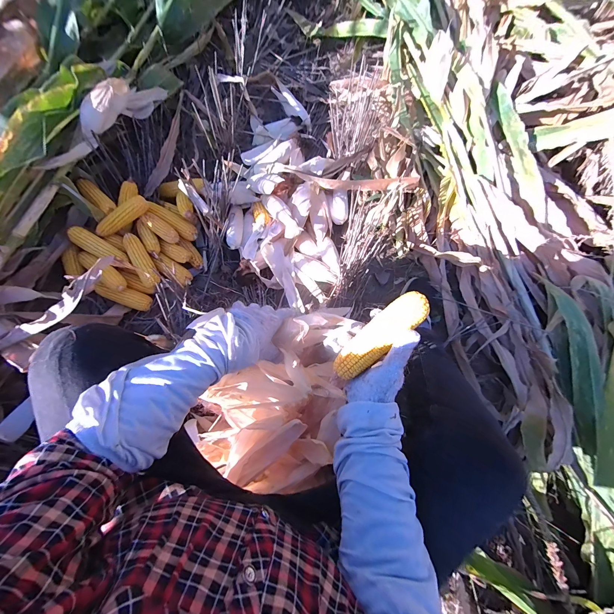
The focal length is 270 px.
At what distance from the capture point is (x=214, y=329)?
1.347 ft

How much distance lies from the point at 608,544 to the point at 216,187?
49.70 inches

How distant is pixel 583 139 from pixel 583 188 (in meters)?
0.15

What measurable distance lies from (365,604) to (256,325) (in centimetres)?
36.2

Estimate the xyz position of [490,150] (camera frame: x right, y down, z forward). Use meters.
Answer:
(0.539, -0.459, 0.782)

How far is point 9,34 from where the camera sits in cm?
72.9

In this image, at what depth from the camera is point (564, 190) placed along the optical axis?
0.81m

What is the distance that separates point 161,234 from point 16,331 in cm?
41.5

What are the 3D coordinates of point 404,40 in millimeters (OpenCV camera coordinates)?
(329, -899, 903)

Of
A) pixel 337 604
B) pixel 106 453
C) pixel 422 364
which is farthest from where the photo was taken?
pixel 422 364

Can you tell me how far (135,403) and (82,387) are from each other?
7.7 centimetres

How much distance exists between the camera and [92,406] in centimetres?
31.5

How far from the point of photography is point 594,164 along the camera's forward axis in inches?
33.18

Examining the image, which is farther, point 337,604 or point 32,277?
point 32,277

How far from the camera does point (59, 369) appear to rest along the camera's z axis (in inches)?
13.34

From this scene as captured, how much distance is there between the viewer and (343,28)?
1.06m

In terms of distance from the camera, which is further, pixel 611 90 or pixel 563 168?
pixel 563 168

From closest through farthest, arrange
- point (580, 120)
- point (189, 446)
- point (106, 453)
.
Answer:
point (106, 453)
point (189, 446)
point (580, 120)

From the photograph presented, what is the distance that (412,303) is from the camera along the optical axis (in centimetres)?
39.8

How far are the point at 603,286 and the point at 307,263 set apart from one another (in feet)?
2.55

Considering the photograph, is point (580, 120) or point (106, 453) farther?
point (580, 120)

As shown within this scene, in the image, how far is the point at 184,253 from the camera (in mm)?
844

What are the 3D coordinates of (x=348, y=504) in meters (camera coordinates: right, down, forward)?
(0.057, 0.269, 0.365)
